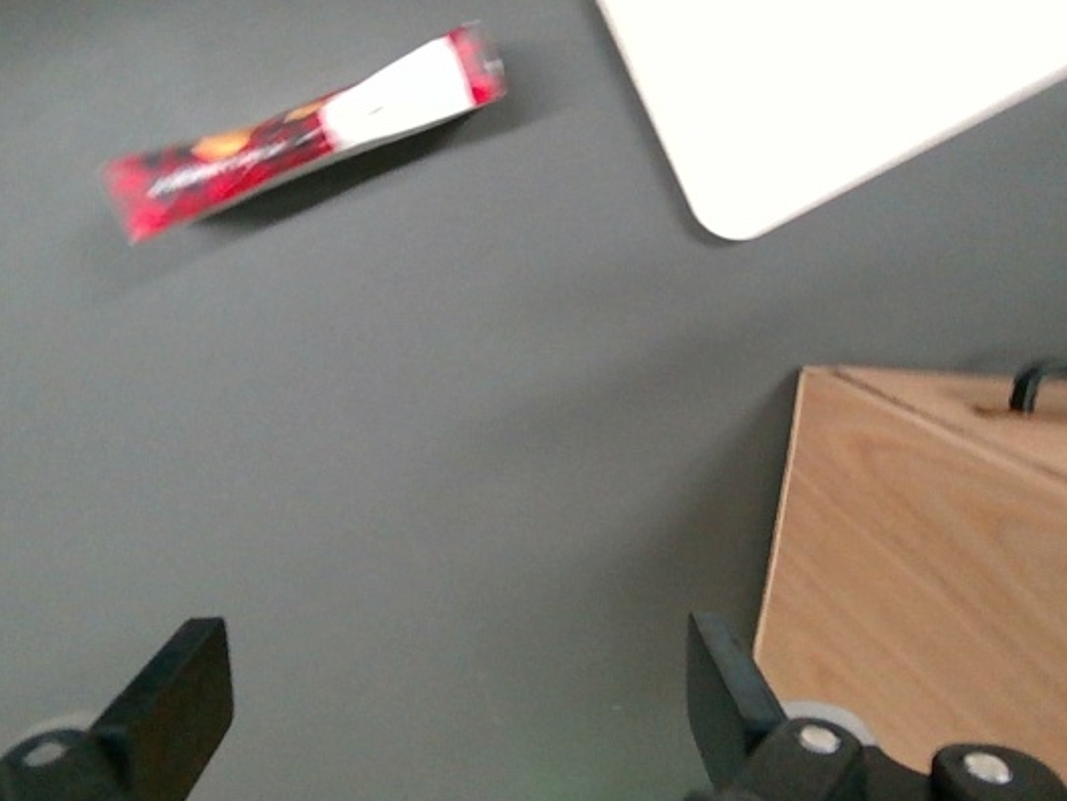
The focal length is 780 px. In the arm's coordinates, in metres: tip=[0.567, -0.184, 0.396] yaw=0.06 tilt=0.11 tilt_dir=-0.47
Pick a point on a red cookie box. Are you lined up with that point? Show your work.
Red cookie box: pixel (301, 132)
Going straight down, the gripper lands at: (433, 323)
Error right in the picture ≈ -0.065 m
Error up in the picture ≈ 0.120 m
Picture right, in the arm's axes = (cos(yaw), sin(yaw)) = (cos(0.06), sin(0.06)) = (0.998, 0.060)
Picture up, in the arm's axes = (-sin(yaw), cos(yaw)) = (-0.060, 0.998)
Move = error right * picture right + error up * picture up = -0.065 * (0.998, 0.060) + 0.120 * (-0.060, 0.998) = (-0.072, 0.116) m
New position = tip + move = (0.567, -0.184) + (-0.072, 0.116) = (0.495, -0.068) m
Length of the move = sqrt((-0.072)^2 + 0.116^2) = 0.137 m
Lined up (within 0.02 m)? 0.137 >= 0.02, so no
